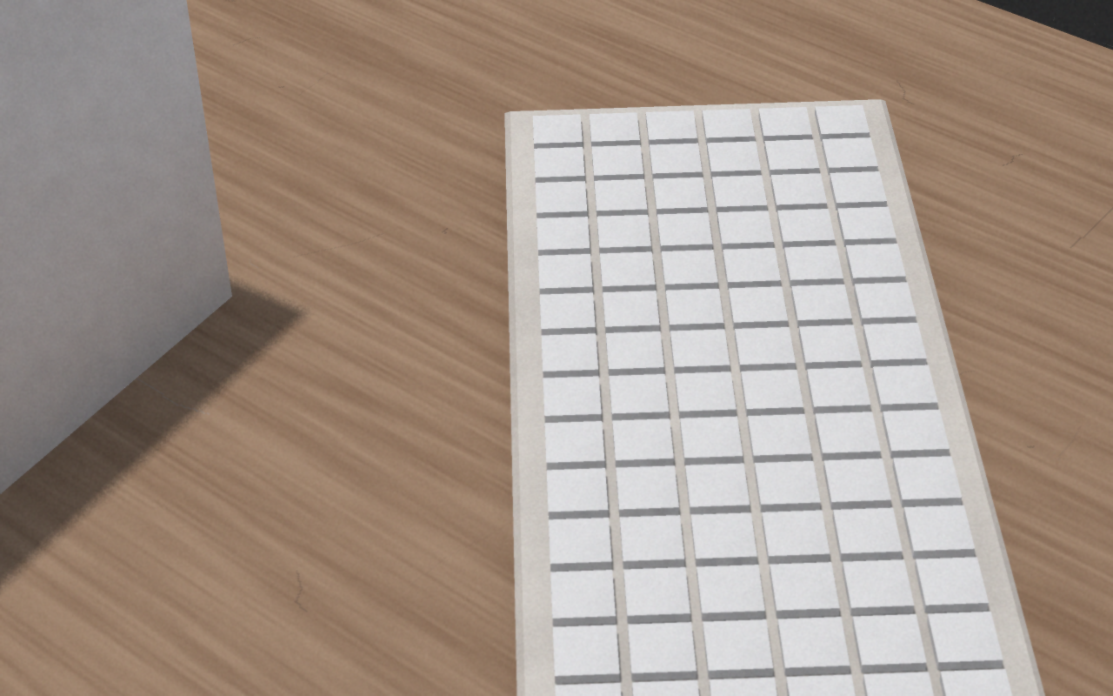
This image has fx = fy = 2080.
Please estimate how far the point at (189, 11) lies from the keyboard @ (741, 416). -> approximately 31.1 cm
Now determine: the point at (50, 101) or the point at (710, 79), which is farther from the camera? -> the point at (710, 79)
From the camera, how far is the keyboard @ (741, 416)? -> approximately 58.9 cm
Given 110 cm, is the point at (854, 445) nearer the camera than that? Yes or no? -> yes
Compare the depth of the point at (137, 56) and the point at (204, 97). Which is farther? -> the point at (204, 97)
